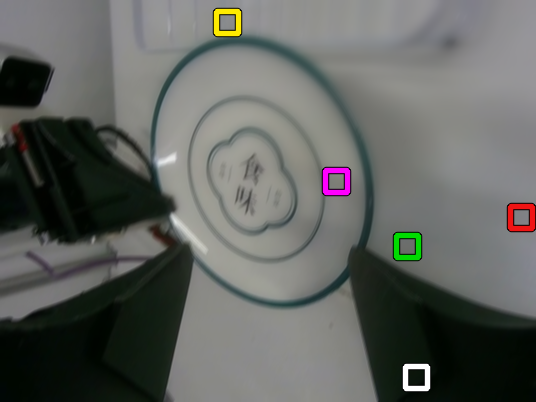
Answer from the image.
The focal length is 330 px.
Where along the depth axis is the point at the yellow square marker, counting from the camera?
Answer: 39.8 cm
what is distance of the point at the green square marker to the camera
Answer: 27.9 cm
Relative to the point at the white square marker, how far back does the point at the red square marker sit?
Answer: 13.8 cm
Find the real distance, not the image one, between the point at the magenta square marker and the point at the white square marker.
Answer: 10.3 cm
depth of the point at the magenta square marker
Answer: 16.7 cm
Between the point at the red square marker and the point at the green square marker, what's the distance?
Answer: 8.5 cm
